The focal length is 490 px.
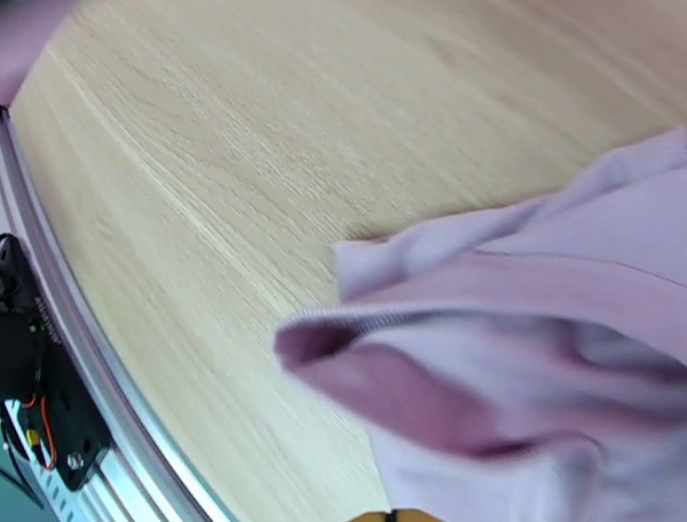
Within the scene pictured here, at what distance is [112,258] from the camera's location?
0.873ft

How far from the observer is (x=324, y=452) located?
0.20 metres

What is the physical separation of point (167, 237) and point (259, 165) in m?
0.07

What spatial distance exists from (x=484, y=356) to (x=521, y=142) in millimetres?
89

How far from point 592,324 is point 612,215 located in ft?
0.12

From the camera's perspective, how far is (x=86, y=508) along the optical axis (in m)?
0.26

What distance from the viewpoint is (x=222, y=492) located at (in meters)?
0.22

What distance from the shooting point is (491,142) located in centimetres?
18.9

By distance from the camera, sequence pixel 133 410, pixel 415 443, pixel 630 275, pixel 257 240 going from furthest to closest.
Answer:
pixel 133 410, pixel 257 240, pixel 415 443, pixel 630 275

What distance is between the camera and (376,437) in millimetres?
179

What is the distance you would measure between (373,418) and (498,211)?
89 millimetres

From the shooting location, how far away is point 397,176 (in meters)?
0.20

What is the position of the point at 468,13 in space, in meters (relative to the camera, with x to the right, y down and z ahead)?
(0.056, -0.118, 0.200)

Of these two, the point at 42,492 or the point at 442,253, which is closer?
the point at 442,253

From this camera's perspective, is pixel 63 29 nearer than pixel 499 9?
No

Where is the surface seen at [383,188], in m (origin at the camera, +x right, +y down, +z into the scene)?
(0.017, -0.031, 0.205)

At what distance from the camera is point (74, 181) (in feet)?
0.96

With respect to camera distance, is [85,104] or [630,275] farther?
[85,104]

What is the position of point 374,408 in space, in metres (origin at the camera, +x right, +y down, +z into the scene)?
(0.011, 0.053, 0.169)

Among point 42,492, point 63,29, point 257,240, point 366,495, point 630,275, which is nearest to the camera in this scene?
point 630,275

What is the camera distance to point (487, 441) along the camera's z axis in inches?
6.25

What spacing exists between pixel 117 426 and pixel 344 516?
0.15 meters

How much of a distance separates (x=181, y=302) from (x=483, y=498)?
172 mm
